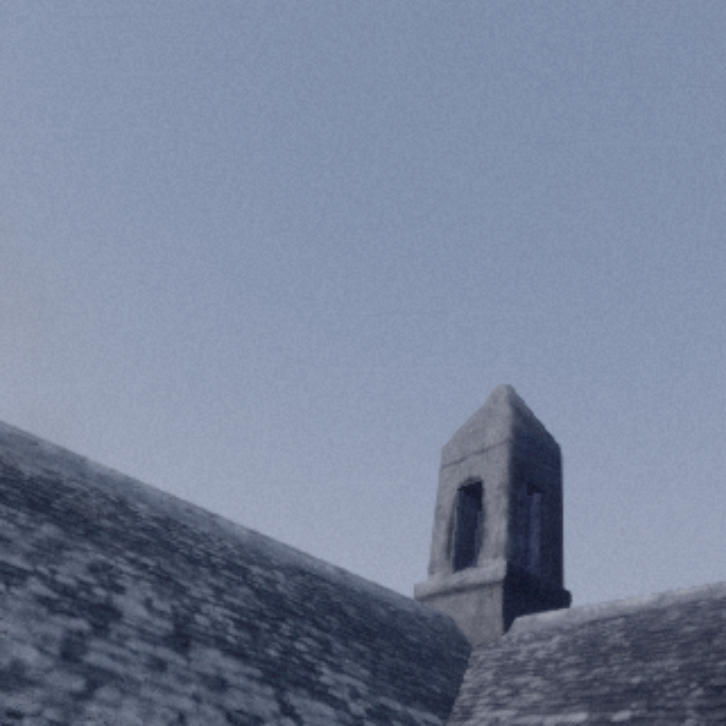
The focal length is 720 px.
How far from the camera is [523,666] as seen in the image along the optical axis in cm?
853

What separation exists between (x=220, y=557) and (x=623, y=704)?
418cm

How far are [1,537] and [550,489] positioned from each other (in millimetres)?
8015

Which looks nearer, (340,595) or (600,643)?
(600,643)

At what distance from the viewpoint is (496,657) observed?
30.4 ft

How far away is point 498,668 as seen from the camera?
29.0 ft

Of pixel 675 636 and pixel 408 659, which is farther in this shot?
pixel 408 659

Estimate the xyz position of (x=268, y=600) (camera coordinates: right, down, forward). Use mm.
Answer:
(-1000, 2402, 8051)

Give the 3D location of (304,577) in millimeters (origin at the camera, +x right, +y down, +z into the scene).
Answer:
(-701, 2451, 9062)

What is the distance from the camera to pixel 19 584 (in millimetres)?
5893

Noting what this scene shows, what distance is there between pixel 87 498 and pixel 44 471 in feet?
1.75

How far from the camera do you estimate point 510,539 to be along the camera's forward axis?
10768mm

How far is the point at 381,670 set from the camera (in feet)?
26.5

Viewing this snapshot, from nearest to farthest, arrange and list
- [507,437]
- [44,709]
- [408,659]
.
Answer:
[44,709] < [408,659] < [507,437]

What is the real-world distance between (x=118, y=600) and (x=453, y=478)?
6801mm

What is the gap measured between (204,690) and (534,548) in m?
6.41

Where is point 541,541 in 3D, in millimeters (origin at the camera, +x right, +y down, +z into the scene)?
(2623, 2517, 11204)

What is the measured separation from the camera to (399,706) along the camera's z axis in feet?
25.0

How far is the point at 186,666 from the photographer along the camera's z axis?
6199mm

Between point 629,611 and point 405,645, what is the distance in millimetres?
2547

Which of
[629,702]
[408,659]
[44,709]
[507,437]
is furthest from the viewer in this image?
[507,437]

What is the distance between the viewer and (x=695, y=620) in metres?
7.45

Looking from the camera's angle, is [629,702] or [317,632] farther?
[317,632]
